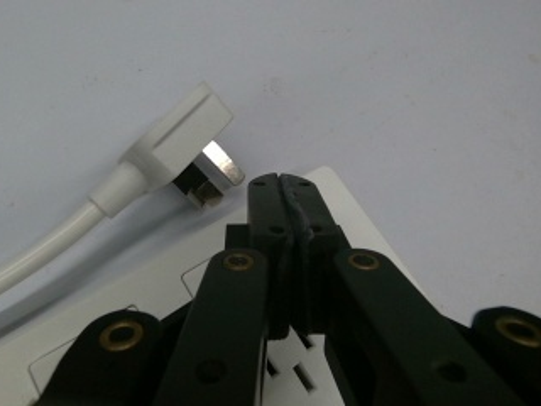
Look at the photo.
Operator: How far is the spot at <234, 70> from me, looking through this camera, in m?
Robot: Roughly 0.163 m.
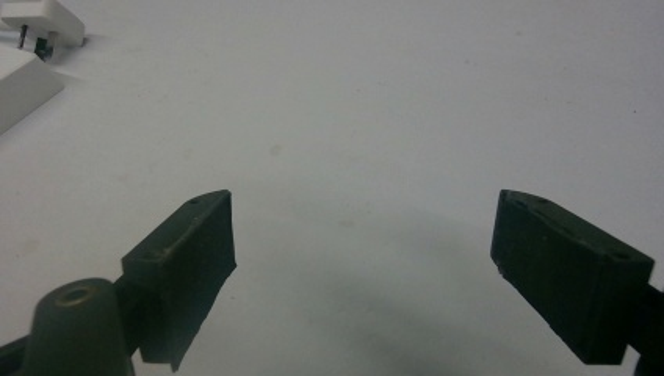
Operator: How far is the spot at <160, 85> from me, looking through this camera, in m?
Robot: Roughly 0.224 m.
